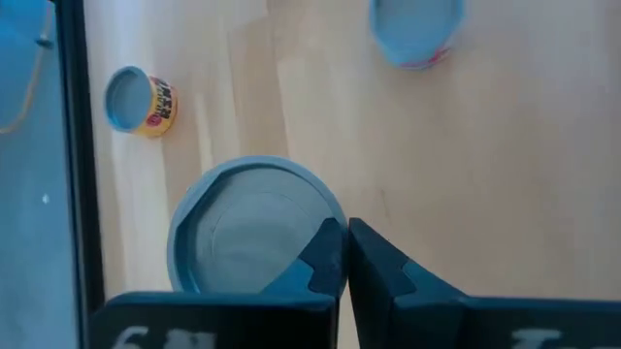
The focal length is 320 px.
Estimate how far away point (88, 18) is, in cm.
37.6
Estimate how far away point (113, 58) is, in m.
0.36
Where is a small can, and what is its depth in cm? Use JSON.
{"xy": [141, 96], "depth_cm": 30.3}
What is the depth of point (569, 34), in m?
0.22
